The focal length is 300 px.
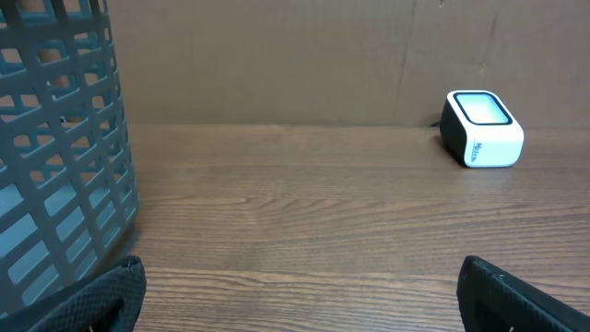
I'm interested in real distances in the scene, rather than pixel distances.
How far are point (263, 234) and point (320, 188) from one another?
117mm

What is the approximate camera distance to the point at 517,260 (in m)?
0.312

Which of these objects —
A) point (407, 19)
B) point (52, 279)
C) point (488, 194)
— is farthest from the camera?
point (407, 19)

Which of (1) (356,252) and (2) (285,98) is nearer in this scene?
(1) (356,252)

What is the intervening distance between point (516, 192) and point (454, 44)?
282mm

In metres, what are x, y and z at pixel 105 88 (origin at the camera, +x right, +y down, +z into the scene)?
(-0.162, -0.067, 0.252)

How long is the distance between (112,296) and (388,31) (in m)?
0.569

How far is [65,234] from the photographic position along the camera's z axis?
0.729 feet

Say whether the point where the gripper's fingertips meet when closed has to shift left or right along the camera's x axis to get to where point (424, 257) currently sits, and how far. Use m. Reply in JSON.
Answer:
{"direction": "right", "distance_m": 0.138}

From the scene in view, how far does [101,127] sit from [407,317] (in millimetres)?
318

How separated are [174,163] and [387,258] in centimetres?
35.7

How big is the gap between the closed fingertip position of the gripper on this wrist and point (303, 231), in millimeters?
260

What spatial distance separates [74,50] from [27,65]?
0.131 ft

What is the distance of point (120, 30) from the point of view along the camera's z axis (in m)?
0.553

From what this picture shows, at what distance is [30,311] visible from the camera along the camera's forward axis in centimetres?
6.3

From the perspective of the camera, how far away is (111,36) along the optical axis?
0.827ft

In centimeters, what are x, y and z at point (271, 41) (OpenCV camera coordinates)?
(-4.4, -23.0, 54.8)

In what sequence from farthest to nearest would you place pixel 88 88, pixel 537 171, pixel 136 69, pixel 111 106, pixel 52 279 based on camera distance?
pixel 136 69 > pixel 537 171 > pixel 111 106 > pixel 88 88 > pixel 52 279

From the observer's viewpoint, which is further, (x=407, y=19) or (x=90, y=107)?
(x=407, y=19)

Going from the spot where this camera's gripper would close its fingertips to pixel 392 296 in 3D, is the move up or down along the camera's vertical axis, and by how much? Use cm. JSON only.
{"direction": "down", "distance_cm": 8.7}

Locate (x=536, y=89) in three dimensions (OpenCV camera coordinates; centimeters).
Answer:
(45.8, -14.6, 56.5)

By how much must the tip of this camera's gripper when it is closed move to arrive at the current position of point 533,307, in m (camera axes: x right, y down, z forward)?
(0.052, -0.003, -0.031)

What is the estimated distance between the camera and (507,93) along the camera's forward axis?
0.570m

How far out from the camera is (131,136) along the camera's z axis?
580 mm

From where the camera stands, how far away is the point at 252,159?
1.646 feet

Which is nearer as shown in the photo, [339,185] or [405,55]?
[339,185]

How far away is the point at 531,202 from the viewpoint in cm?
39.5
